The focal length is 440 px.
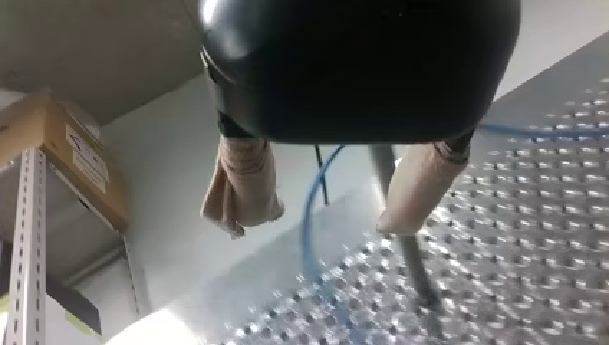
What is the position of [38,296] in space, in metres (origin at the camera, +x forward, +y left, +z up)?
(0.787, 0.488, -0.199)

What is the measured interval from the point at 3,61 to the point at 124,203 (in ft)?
3.176

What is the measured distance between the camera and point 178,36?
2.227m

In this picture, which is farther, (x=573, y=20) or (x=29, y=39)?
(x=29, y=39)

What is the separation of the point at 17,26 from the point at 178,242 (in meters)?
1.298

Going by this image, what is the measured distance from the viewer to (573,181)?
0.991ft

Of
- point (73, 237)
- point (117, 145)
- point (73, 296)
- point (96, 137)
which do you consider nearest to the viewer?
point (73, 296)

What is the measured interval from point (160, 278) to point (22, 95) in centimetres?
93.4

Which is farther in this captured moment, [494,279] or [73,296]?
[73,296]

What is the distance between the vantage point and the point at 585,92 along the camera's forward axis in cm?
36.2

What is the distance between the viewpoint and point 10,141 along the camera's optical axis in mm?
1352

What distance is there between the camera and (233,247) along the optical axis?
1.341m

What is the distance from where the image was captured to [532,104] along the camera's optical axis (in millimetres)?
372

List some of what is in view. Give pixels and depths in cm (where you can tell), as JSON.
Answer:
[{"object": "post", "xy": [408, 252], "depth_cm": 24.7}, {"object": "blue cable", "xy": [309, 232]}]

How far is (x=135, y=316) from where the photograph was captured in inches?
49.76

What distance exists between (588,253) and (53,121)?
1.614 m

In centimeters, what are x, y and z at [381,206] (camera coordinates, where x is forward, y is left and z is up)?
(34.2, -5.6, -1.6)

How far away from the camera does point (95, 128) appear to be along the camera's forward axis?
1935mm
